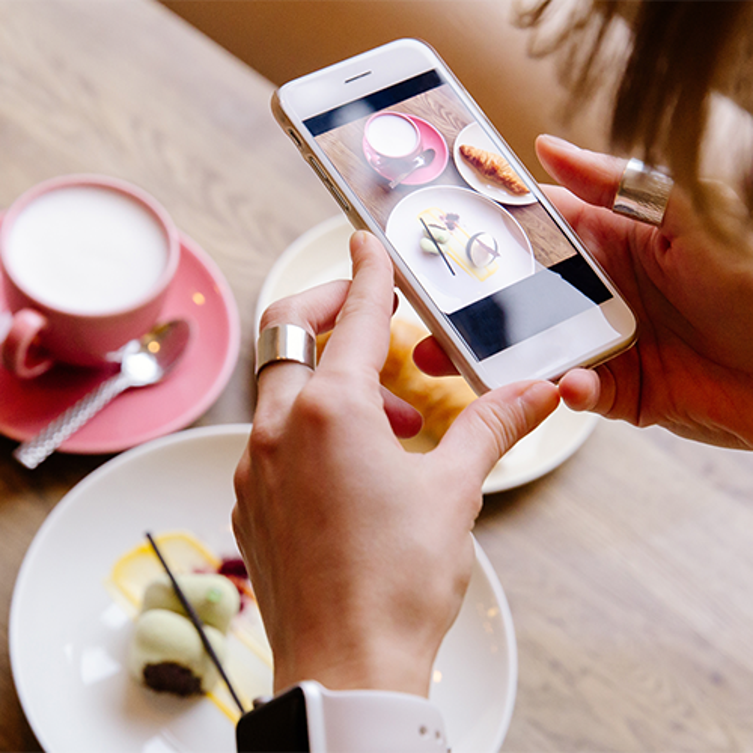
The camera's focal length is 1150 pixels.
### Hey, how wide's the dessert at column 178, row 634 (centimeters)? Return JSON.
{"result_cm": 6.6}

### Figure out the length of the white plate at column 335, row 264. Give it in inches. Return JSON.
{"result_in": 6.9}

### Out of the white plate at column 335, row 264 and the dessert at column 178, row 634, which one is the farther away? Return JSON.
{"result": "white plate"}

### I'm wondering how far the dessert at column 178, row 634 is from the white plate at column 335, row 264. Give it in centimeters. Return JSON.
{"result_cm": 21.4}

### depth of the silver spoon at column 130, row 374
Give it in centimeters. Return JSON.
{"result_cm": 54.4}

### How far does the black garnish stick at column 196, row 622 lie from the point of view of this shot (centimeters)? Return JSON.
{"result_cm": 49.2}

